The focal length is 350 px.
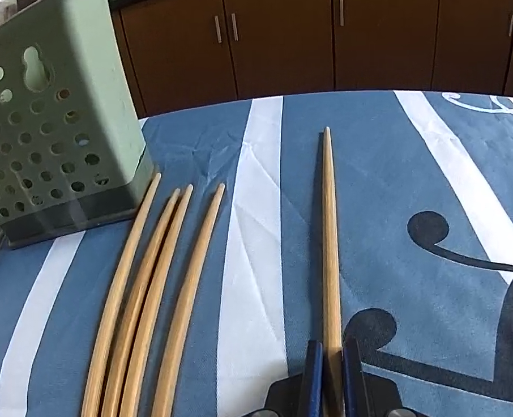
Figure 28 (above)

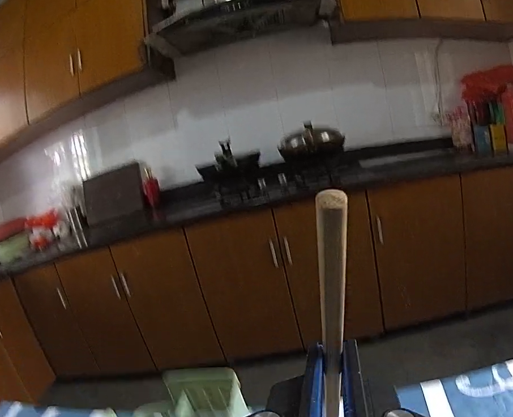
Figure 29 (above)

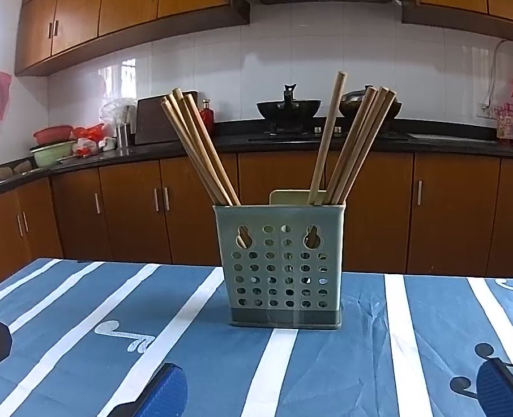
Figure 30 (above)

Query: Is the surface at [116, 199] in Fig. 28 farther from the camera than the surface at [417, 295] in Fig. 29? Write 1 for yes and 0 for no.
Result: 0
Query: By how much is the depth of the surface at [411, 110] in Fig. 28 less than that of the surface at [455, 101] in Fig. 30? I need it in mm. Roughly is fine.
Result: 1483
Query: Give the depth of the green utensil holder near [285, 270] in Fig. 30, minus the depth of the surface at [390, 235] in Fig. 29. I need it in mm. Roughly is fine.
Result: -990
